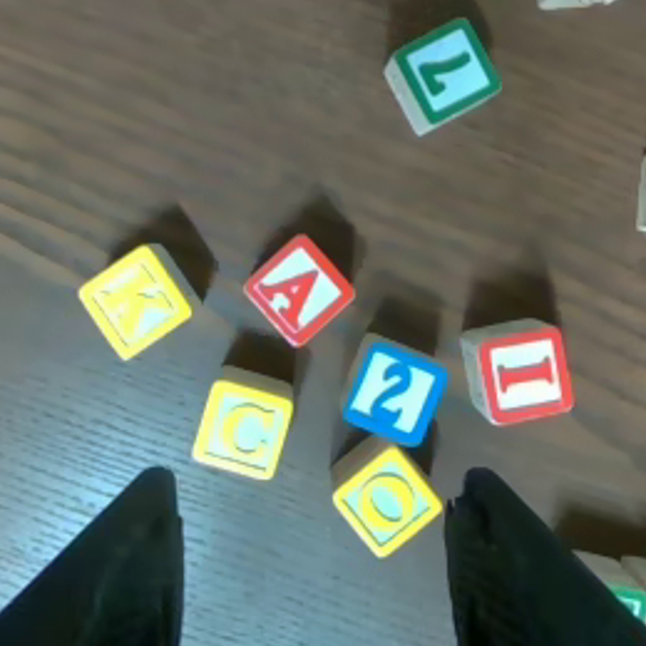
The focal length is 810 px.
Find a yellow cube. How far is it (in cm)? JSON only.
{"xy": [388, 503], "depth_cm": 28.5}
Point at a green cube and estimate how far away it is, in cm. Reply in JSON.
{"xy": [443, 80], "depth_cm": 28.6}
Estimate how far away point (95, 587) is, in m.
0.065
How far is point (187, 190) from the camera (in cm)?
31.4
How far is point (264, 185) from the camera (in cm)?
31.4
